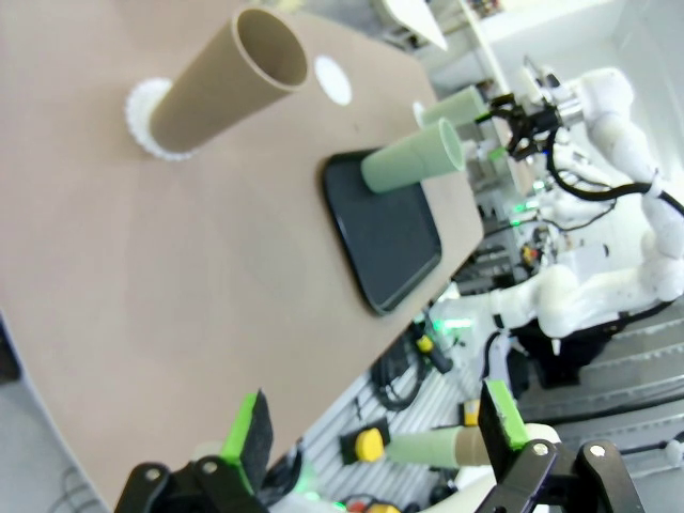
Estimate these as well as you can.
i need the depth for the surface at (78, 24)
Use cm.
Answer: approximately 30.4 cm
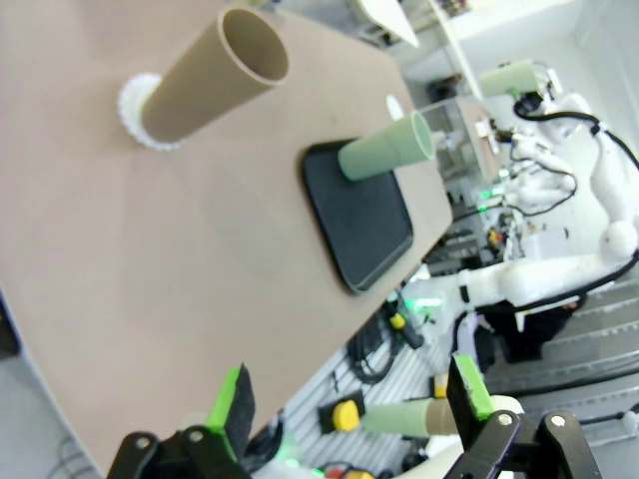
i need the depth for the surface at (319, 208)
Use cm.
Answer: approximately 58.1 cm
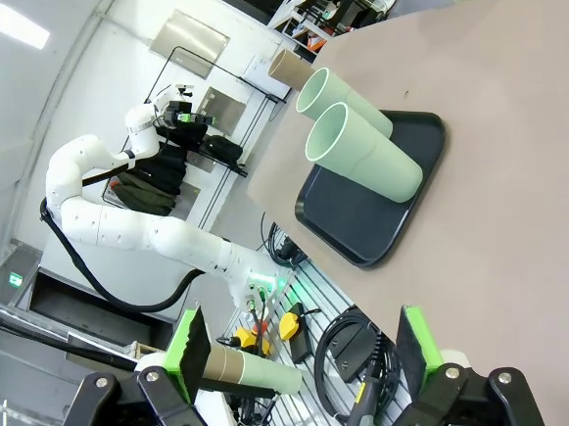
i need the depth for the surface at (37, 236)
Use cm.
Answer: approximately 377.3 cm
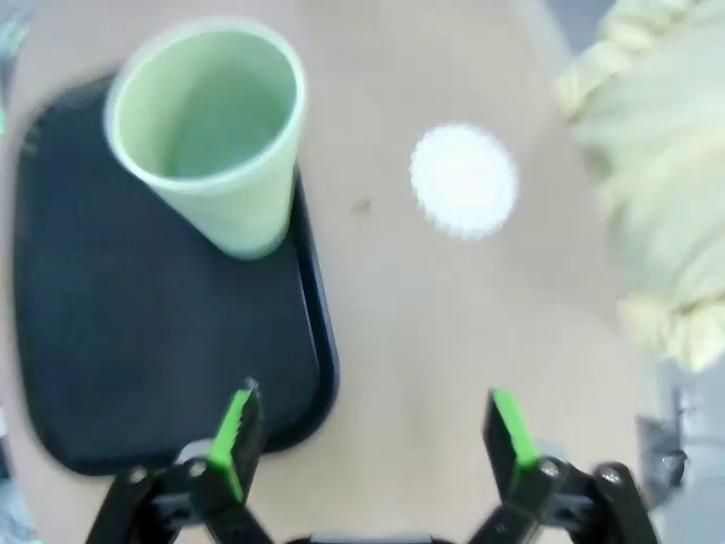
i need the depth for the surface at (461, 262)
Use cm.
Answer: approximately 33.4 cm
